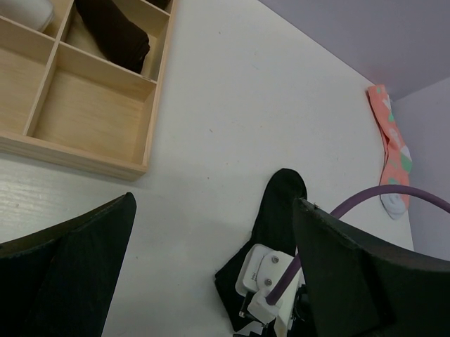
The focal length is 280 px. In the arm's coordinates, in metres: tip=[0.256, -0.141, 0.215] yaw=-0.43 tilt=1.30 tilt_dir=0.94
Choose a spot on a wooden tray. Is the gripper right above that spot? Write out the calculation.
Wooden tray: pixel (75, 110)
Going straight down, the gripper lands at: (113, 235)
Gap right in the picture ≈ -0.064 m
Gap up in the picture ≈ 0.136 m
Picture right, in the arm's axes = (cos(yaw), sin(yaw)) = (cos(-0.43), sin(-0.43)) = (0.909, -0.417)
Picture up, in the arm's axes = (-sin(yaw), cos(yaw)) = (0.417, 0.909)
Move = gap right × picture right + gap up × picture up = -0.064 × (0.909, -0.417) + 0.136 × (0.417, 0.909) = (-0.001, 0.150) m
New position = tip + move = (0.256, -0.141) + (-0.001, 0.150) = (0.255, 0.009) m
Length of the move = √((-0.001)² + 0.150²) = 0.150 m
Lined up (within 0.02 m)? 0.150 ≥ 0.02, so no
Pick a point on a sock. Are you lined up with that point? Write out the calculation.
Sock: pixel (272, 232)
Going straight down, the gripper lands at: (113, 235)
Gap right in the picture ≈ 0.234 m
Gap up in the picture ≈ 0.024 m
Picture right, in the arm's axes = (cos(yaw), sin(yaw)) = (cos(-0.43), sin(-0.43)) = (0.909, -0.417)
Picture up, in the arm's axes = (-sin(yaw), cos(yaw)) = (0.417, 0.909)
Move = gap right × picture right + gap up × picture up = 0.234 × (0.909, -0.417) + 0.024 × (0.417, 0.909) = (0.223, -0.076) m
New position = tip + move = (0.256, -0.141) + (0.223, -0.076) = (0.479, -0.217) m
Length of the move = √(0.223² + (-0.076)²) = 0.236 m
Lined up (within 0.02 m)? 0.236 ≥ 0.02, so no
